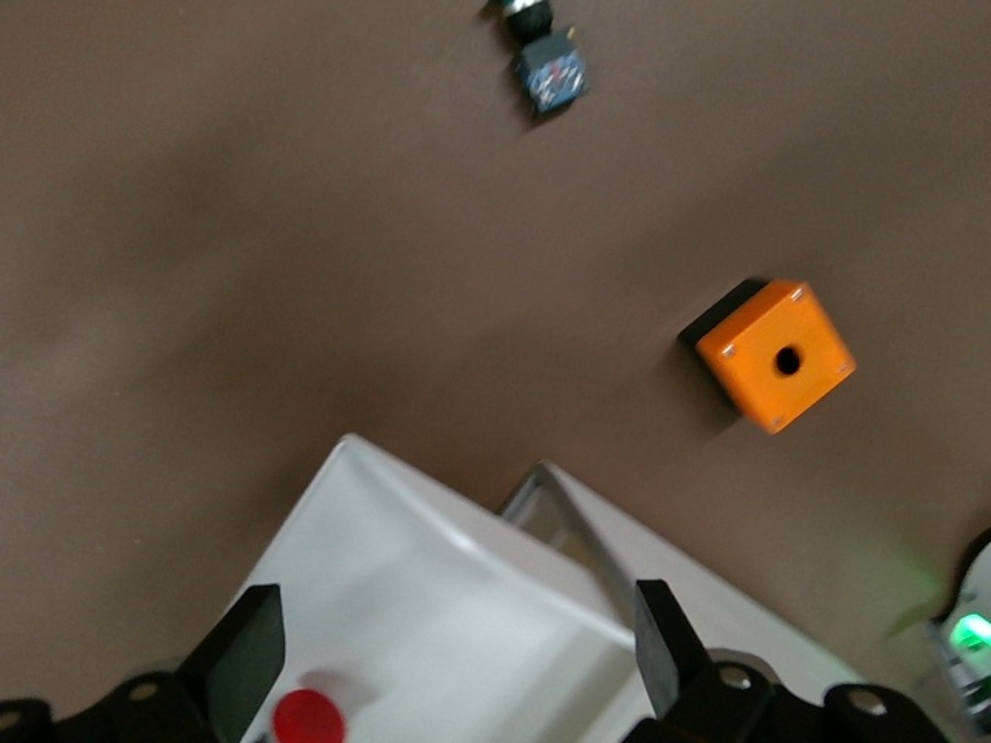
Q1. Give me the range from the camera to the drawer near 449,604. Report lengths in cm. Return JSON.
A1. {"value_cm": 30.0}

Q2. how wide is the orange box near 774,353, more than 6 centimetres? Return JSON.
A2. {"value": true}

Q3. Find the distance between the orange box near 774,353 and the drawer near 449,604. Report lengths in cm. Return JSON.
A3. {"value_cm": 26.6}

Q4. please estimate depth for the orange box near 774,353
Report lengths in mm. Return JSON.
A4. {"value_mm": 400}

